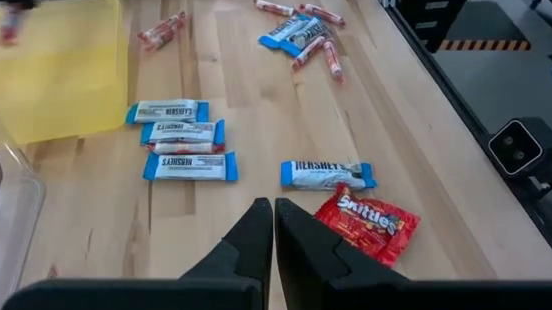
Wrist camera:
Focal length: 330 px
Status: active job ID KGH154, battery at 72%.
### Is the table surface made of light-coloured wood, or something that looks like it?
Yes, the surface has a light wood look.

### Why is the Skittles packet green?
The Skittles packet is actually red, not green.

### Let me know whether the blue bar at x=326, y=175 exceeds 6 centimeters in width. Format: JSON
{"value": false}

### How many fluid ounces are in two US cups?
There are 16 US fluid ounces in two US cups.

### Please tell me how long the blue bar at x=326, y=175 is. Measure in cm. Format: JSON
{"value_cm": 9.4}

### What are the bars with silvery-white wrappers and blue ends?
They are Hershey's candy bars.

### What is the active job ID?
KGH154

